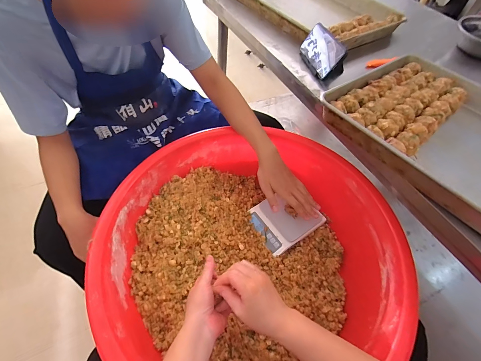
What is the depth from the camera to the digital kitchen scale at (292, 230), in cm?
69.7
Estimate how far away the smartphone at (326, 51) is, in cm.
62.0
